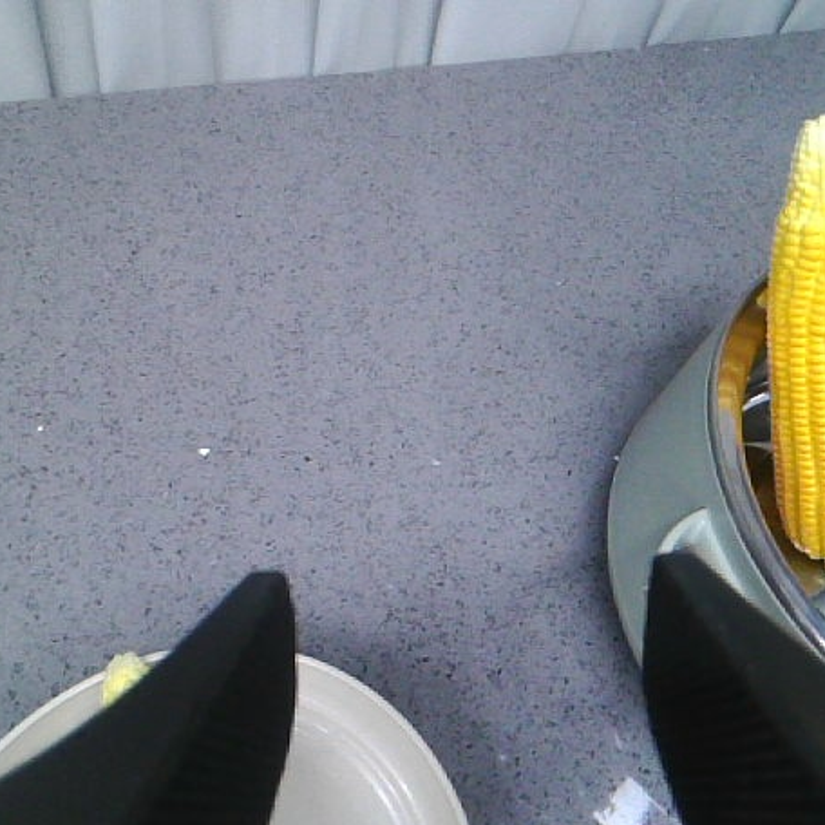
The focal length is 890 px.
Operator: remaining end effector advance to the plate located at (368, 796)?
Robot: 16.5 cm
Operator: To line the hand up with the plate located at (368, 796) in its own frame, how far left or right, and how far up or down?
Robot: left 3.7 cm, down 20.1 cm
